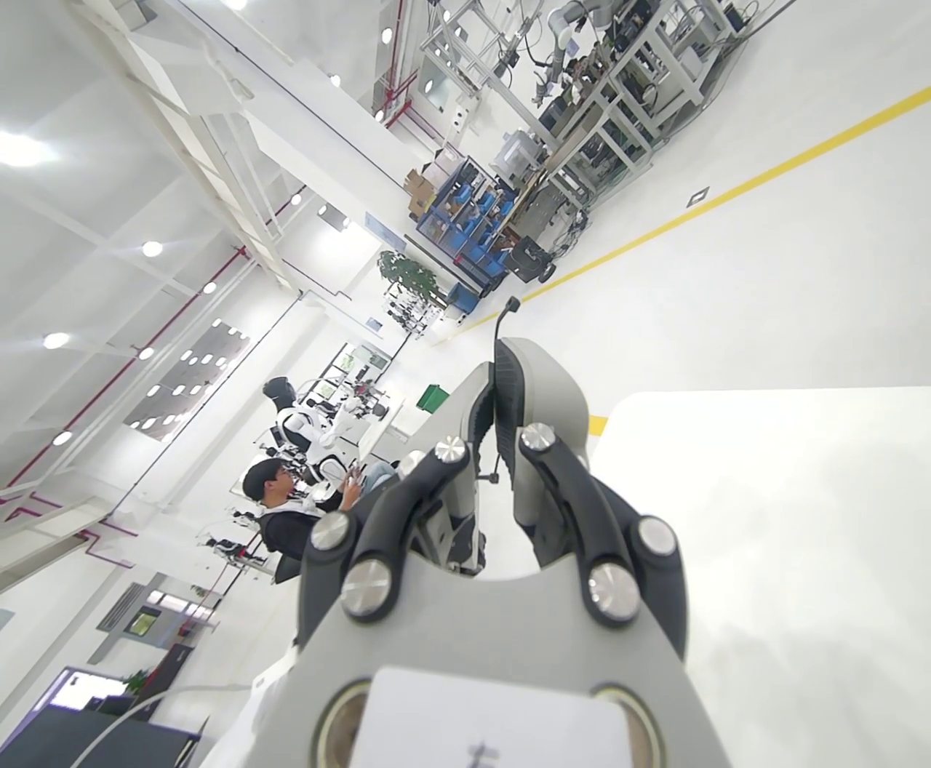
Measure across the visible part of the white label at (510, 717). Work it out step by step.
Physical size ≈ 3.7 cm
Opposite edges: (363, 717), (625, 717)
Size in the image = 625 - 363 = 262 px
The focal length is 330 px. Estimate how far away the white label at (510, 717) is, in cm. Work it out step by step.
Depth = focal length × physical size / size in the image = 330 × 3.7 / 262 = 4.7 cm
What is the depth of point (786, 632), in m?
0.25
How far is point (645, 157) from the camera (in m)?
3.24
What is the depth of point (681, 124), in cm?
308.5
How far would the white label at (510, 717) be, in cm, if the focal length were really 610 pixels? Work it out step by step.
Depth = focal length × physical size / size in the image = 610 × 3.7 / 262 = 8.6 cm
